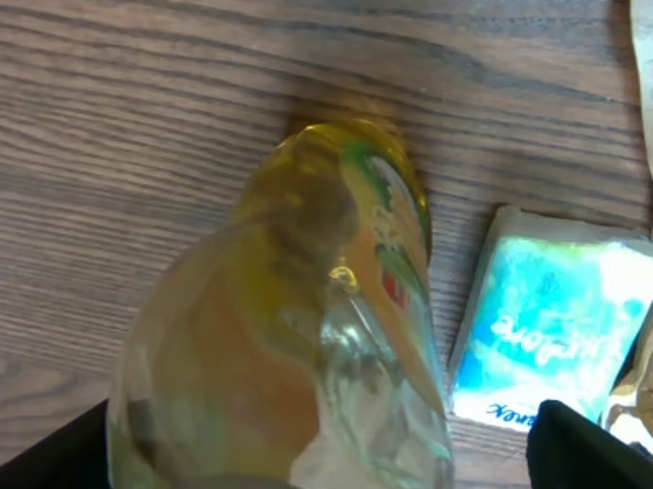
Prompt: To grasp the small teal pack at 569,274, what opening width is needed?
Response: Approx. 5.1 centimetres.

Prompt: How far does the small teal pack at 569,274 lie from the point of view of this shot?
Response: Approx. 16.0 centimetres.

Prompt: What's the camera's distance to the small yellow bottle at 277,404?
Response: Approx. 7.0 centimetres.

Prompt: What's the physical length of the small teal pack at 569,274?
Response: Approx. 7.2 centimetres.

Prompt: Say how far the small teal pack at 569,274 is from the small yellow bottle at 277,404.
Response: Approx. 11.9 centimetres.

